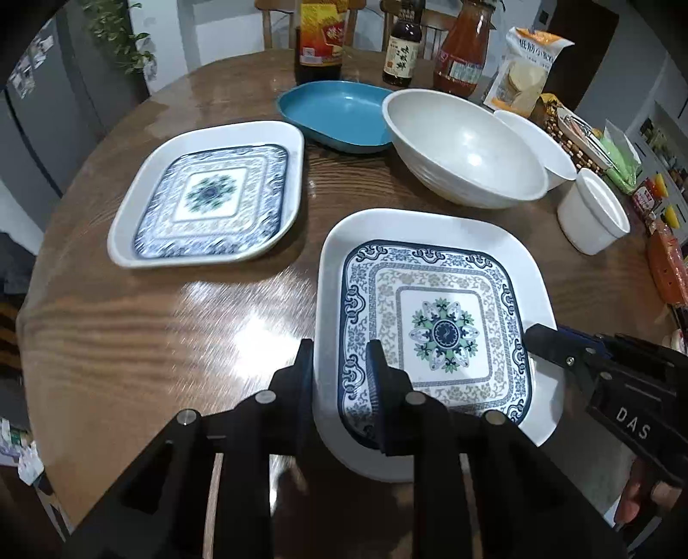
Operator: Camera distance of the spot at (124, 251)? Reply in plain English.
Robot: Somewhere near 14.1 cm.
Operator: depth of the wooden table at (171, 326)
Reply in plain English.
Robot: I'd estimate 13.2 cm.
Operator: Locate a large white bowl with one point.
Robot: (465, 150)
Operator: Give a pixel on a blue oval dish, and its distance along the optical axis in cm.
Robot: (339, 112), 24.5 cm
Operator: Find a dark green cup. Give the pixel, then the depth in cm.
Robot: I can't answer that: there isn't a dark green cup in the photo.
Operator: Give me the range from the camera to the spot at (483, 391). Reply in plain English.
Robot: 12.4 cm.
